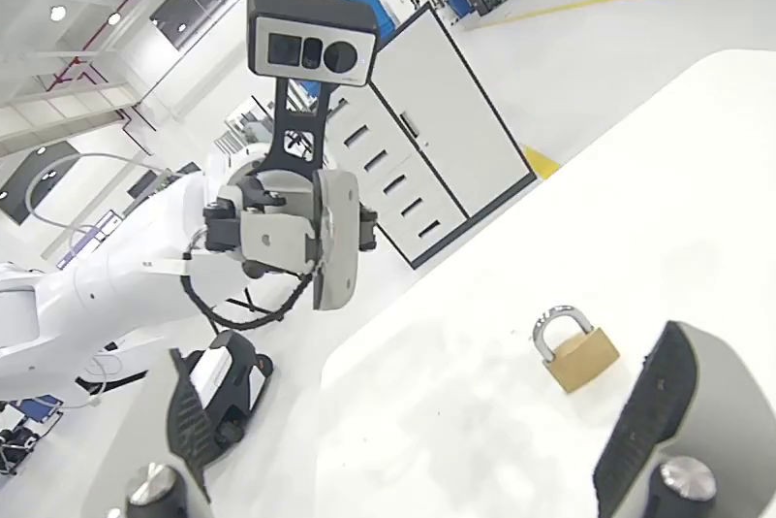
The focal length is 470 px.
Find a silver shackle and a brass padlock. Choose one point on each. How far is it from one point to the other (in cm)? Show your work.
Silver shackle: at (563, 308), depth ≈ 30.6 cm
Brass padlock: at (585, 355), depth ≈ 30.7 cm
Gap across the image ≈ 3.4 cm
Depth gap = 30.7 - 30.6 = 0.1 cm
Straight-line distance = √(gap across the image² + depth gap²) = √(3.4² + 0.1²) = 3.4 cm
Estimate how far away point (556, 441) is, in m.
0.297
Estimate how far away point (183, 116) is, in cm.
540.8
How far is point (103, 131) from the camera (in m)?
5.323
